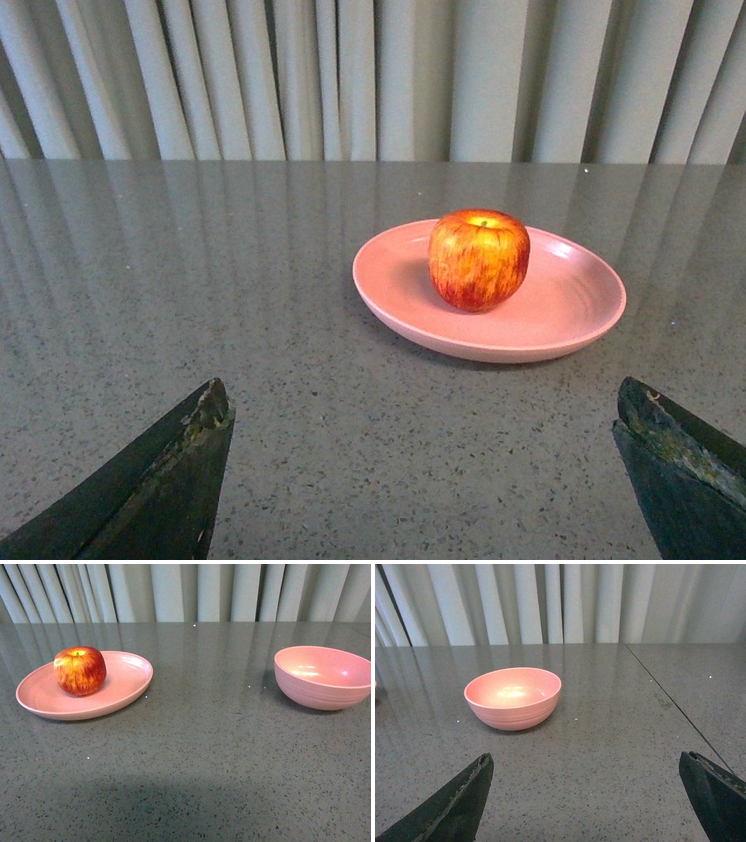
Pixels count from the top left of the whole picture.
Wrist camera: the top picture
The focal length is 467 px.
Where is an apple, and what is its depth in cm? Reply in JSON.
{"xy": [478, 260], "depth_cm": 29.5}
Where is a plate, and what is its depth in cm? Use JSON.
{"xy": [559, 316], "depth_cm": 32.6}
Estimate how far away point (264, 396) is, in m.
0.261
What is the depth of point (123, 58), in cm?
64.9
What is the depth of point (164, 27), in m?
0.622
